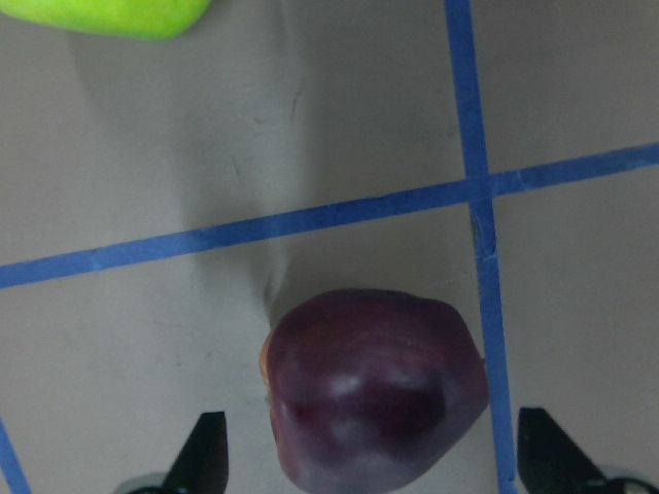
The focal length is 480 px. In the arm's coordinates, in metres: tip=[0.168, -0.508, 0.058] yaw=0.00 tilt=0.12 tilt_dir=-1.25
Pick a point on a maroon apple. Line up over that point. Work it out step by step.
Maroon apple: at (374, 373)
Going straight down, the gripper lands at: (369, 420)
Error right in the image ~ 0.002 m
Error up in the image ~ 0.016 m
Image right, in the arm's axes = (cos(yaw), sin(yaw)) = (cos(0.00), sin(0.00)) = (1.000, 0.000)
Image up, in the arm's axes = (-sin(yaw), cos(yaw)) = (0.000, 1.000)
Move = error right * image right + error up * image up = 0.002 * (1.000, 0.000) + 0.016 * (0.000, 1.000) = (0.002, 0.016) m
Goal = tip + move = (0.168, -0.508) + (0.002, 0.016) = (0.170, -0.492) m
Distance to move = sqrt(0.002**2 + 0.016**2) = 0.016 m
Lined up to begin with (within 0.02 m)? 0.016 < 0.02, so yes
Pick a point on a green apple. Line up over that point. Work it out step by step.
Green apple: at (145, 20)
Going straight down, the gripper lands at: (369, 420)
Error right in the image ~ -0.064 m
Error up in the image ~ 0.128 m
Image right, in the arm's axes = (cos(yaw), sin(yaw)) = (cos(0.00), sin(0.00)) = (1.000, 0.000)
Image up, in the arm's axes = (-sin(yaw), cos(yaw)) = (0.000, 1.000)
Move = error right * image right + error up * image up = -0.064 * (1.000, 0.000) + 0.128 * (0.000, 1.000) = (-0.064, 0.128) m
Goal = tip + move = (0.168, -0.508) + (-0.064, 0.128) = (0.104, -0.380) m
Distance to move = sqrt((-0.064)**2 + 0.128**2) = 0.143 m
Lined up to begin with (within 0.02 m)? 0.143 >= 0.02, so no
